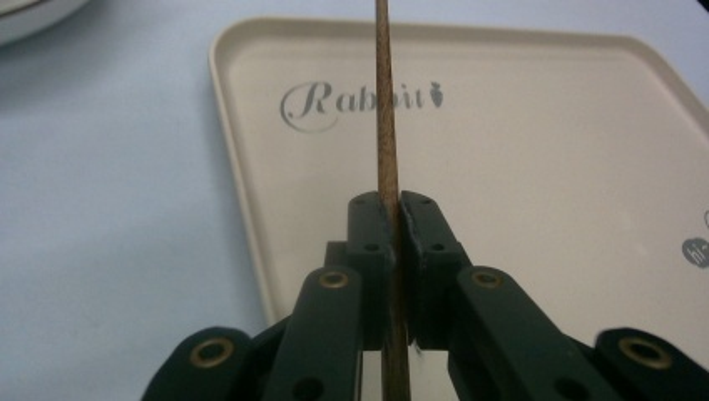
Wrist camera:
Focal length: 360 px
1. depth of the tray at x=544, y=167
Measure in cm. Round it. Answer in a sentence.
The tray at x=544, y=167 lies at roughly 22 centimeters from the camera.
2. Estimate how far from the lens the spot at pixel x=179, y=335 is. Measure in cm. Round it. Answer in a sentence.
The depth at the spot at pixel x=179, y=335 is 12 centimeters.
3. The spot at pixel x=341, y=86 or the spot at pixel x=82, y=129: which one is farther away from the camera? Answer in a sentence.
Comparing how far the spot at pixel x=341, y=86 and the spot at pixel x=82, y=129 are from the camera, the farther is the spot at pixel x=341, y=86.
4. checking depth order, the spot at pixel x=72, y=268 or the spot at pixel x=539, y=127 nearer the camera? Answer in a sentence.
Of the spot at pixel x=539, y=127 and the spot at pixel x=72, y=268, the one nearer the lens is the spot at pixel x=72, y=268.
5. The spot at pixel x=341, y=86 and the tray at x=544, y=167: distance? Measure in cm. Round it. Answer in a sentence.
Taking depth into account, the spot at pixel x=341, y=86 and the tray at x=544, y=167 are 13 centimeters apart.
